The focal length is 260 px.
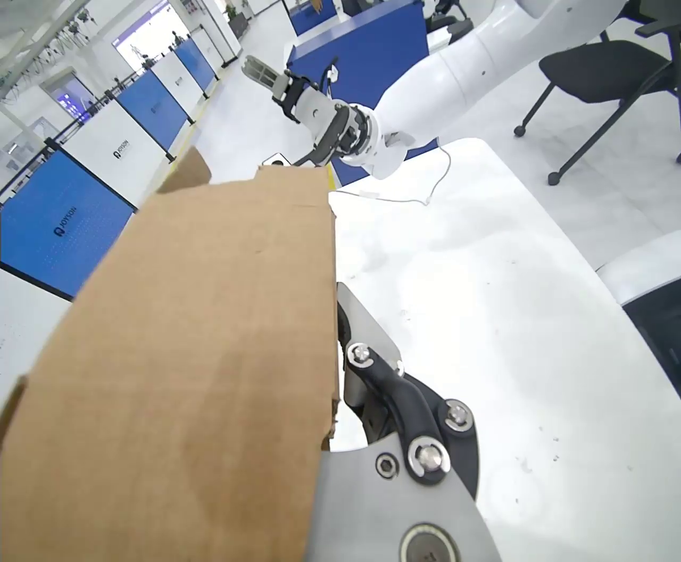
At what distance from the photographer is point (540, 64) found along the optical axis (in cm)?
103.4

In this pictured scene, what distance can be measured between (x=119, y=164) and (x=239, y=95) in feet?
7.813

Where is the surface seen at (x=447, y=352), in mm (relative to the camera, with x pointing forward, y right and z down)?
(378, 174, 96)

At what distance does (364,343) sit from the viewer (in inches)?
3.55

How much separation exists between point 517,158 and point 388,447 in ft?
5.793

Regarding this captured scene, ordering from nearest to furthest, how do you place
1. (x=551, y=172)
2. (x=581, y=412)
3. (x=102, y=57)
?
(x=581, y=412)
(x=551, y=172)
(x=102, y=57)

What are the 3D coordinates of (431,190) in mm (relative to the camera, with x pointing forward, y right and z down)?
(552, 219, -212)

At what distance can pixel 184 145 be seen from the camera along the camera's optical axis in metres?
3.974

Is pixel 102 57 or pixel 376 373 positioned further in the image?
pixel 102 57

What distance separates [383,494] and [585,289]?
1.512ft

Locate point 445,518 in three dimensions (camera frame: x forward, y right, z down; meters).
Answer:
(0.050, 0.024, 0.049)

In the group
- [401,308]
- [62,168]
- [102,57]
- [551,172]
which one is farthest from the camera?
[102,57]

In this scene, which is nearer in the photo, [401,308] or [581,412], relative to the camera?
[581,412]

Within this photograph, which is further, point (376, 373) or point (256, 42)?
point (256, 42)

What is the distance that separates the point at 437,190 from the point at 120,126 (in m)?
4.334

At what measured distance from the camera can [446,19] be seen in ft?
6.225

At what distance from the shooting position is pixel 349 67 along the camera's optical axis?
1137 mm

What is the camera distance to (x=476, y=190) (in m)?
0.505

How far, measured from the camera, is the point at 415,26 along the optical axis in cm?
101.2

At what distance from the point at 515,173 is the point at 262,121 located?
2.978m

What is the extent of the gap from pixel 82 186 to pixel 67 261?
887 millimetres

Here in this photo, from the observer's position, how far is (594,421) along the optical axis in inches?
10.73

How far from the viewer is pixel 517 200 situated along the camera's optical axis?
0.455m
